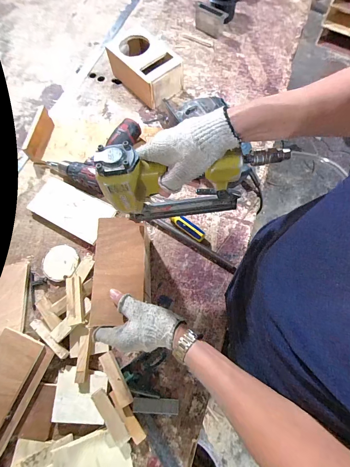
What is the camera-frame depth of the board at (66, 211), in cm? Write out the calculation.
Opposite edges: (47, 180), (113, 217)
Actual size parallel to the image plane ≈ 18.7 cm
Size in the image = √((113 − 47)² + (217 − 180)²) = 76 px
Focal length ≈ 260 px
Distance = focal length × actual size / size in the image = 260 × 18.7 / 76 = 64.0 cm
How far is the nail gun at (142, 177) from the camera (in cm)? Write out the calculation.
Opposite edges: (96, 151), (290, 157)
Actual size parallel to the image plane ≈ 31.0 cm
Size in the image = √((290 − 96)² + (157 − 151)²) = 194 px
Distance = focal length × actual size / size in the image = 260 × 31.0 / 194 = 41.5 cm
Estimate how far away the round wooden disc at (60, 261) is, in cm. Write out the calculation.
Opposite edges: (60, 245), (60, 282)
Actual size parallel to the image plane ≈ 8.5 cm
Size in the image = 282 − 245 = 37 px
Distance = focal length × actual size / size in the image = 260 × 8.5 / 37 = 59.7 cm
